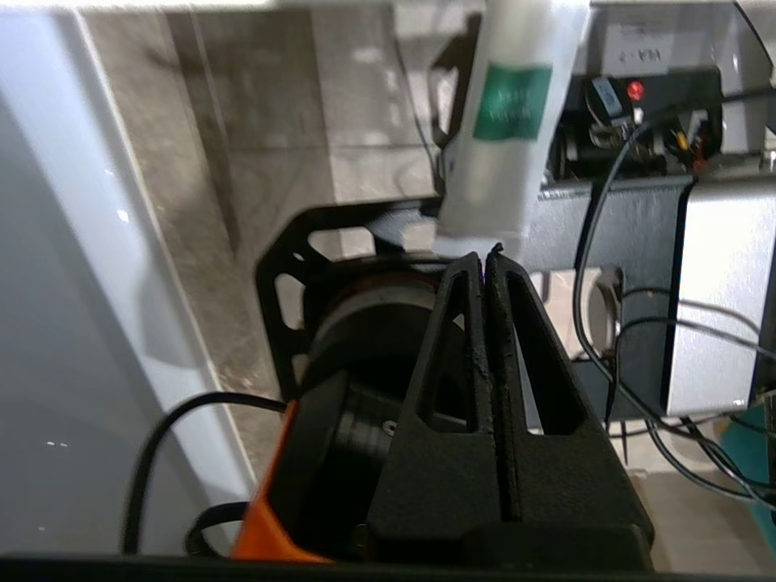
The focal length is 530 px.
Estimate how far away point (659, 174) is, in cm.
27.3
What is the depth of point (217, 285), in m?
0.555
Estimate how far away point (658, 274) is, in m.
0.289
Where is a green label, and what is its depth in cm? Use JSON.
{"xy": [500, 120], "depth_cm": 19.5}
